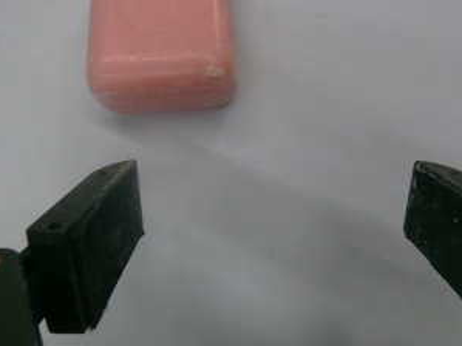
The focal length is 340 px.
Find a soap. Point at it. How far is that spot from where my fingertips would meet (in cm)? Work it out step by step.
Where the fingertips would meet: pixel (273, 180), depth ≈ 11.2 cm
Soap: pixel (161, 40), depth ≈ 11.6 cm
Ahead = object depth - fingertip depth = 11.6 - 11.2 = 0.4 cm
Right of the fingertips ≈ -3.8 cm
Down from the fingertips ≈ -4.8 cm
Total distance = √(ahead² + right² + down²) = √(0.4² + (-3.8)² + (-4.8)²) = 6.1 cm
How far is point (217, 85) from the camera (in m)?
0.118
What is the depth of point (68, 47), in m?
0.148
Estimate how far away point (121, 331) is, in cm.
11.4
